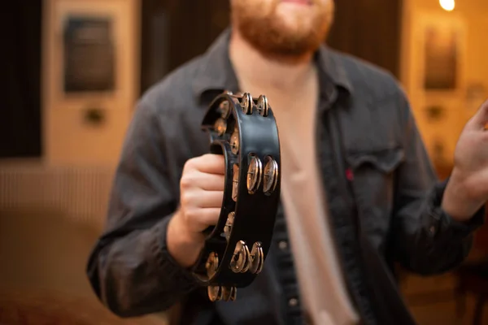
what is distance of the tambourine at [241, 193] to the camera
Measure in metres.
About 1.04 m.
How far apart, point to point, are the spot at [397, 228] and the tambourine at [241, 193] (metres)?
About 0.56 m.
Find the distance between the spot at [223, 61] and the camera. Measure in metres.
About 1.51 m.
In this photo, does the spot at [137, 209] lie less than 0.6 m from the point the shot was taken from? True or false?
False.
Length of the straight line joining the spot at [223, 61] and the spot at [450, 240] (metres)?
About 0.48 m.
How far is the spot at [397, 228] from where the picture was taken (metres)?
About 1.53 m.
